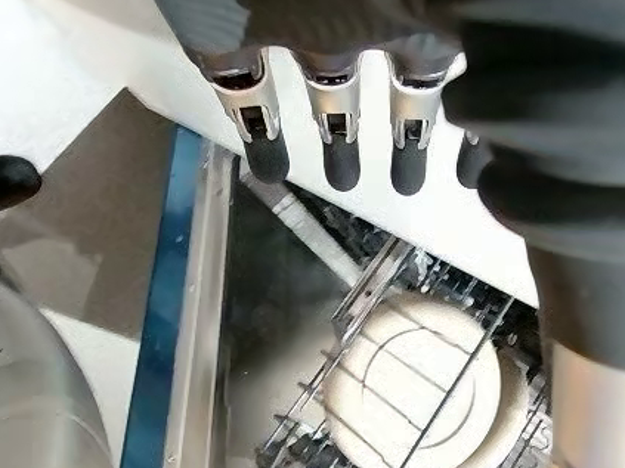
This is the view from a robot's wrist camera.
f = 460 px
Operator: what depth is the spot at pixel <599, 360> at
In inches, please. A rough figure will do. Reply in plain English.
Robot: It's about 3 inches away.
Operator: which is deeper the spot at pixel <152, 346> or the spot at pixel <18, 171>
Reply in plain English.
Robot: My answer is the spot at pixel <18, 171>.
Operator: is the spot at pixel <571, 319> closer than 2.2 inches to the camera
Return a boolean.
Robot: False
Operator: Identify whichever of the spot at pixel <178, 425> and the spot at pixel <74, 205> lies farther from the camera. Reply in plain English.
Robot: The spot at pixel <74, 205> is farther.
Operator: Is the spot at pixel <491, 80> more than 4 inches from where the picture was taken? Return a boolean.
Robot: False
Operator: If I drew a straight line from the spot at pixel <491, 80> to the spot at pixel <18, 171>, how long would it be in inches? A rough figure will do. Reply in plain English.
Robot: approx 28 inches
